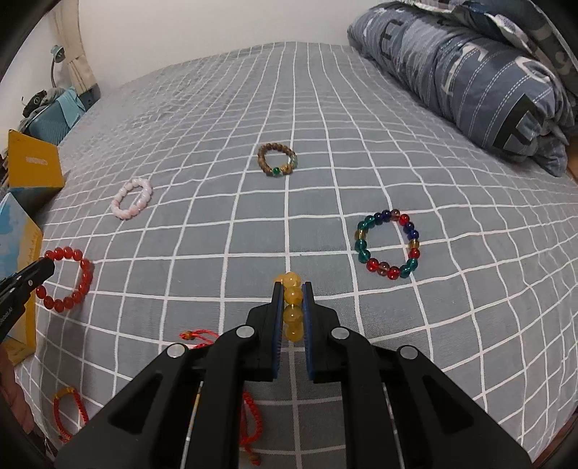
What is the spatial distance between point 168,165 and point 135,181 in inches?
2.14

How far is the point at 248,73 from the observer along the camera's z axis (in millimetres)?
582

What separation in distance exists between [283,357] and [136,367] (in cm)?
11.8

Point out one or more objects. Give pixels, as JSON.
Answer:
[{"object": "yellow bead bracelet", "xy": [292, 295]}]

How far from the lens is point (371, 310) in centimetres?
14.5

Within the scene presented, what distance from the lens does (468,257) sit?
0.514ft

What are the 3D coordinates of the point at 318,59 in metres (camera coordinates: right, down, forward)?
(0.081, -0.633, 0.615)

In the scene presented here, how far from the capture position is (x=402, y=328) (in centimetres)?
13.4

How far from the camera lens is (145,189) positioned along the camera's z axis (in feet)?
0.744

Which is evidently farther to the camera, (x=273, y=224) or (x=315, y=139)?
(x=315, y=139)

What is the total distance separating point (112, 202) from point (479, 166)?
1.709 ft

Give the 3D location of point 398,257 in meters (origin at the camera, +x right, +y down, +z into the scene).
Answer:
(0.084, 0.019, 0.168)

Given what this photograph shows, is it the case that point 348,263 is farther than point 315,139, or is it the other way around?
point 315,139

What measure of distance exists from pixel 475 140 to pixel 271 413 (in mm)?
520

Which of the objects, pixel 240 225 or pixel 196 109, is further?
pixel 196 109

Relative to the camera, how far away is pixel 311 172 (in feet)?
0.772

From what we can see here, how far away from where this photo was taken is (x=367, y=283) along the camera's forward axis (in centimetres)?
15.8

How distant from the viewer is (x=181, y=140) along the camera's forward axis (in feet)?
1.059
